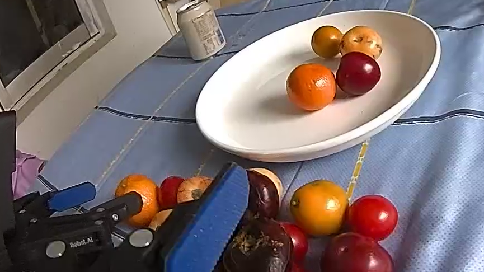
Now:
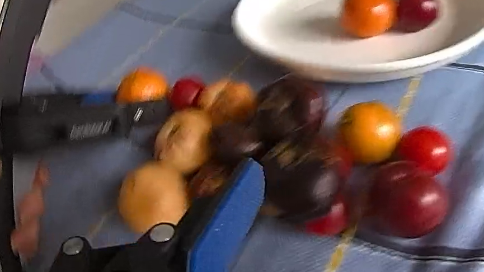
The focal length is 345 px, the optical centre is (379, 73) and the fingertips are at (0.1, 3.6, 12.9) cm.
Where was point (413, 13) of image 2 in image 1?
[355, 77]
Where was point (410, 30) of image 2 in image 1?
[356, 94]
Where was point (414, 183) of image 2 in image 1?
[359, 252]
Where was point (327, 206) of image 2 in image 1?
out of view
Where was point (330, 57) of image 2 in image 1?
[282, 140]
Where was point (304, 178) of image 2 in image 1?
[261, 262]
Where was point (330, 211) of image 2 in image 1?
out of view
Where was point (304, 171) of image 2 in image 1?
[261, 256]
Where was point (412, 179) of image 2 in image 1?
[356, 249]
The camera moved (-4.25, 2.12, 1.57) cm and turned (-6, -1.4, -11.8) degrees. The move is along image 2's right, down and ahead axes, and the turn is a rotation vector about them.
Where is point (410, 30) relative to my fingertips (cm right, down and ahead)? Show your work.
Same point in image 1: (356, 94)
Lens distortion: small
With the camera's turn undone = (356, 94) rotated by (6, 1.4, 11.8) degrees = (364, 54)
Disparity in x = 364 - 410 = -46 px
Pixels from centre = 364 - 379 = -15 px
Depth = (focal length × move right - pixels from centre × move ahead) / disparity = (345 × (-4.25) - (-15) × 1.57) / (-46) = (-1466.25 - (-23.55)) / (-46) = -1442.7 / (-46) = 31.4 cm
Right of the camera = (x - centre x) × depth / focal length = (410 - 379) × 31.4 / 345 = 2.8 cm
Down from the camera = (y - centre y) × depth / focal length = (30 - 73) × 31.4 / 345 = -3.9 cm
From the fingertips = (right, down, depth) - fingertips = (2.8, -3.9, 31.4) - (0.1, 3.6, 12.9) = (2.7, -7.5, 18.5) cm
Between the fingers? no
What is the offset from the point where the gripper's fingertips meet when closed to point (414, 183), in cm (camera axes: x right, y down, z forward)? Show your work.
Same point in image 1: (359, 252)
Lens distortion: too large to triangulate
Depth ≈ 15.6 cm
Right of the camera ≈ 1.7 cm
Down from the camera ≈ 5.2 cm
From the fingertips = (right, down, depth) - fingertips = (1.7, 5.2, 15.6) - (0.1, 3.6, 12.9) = (1.6, 1.6, 2.7) cm
Between the fingers? no
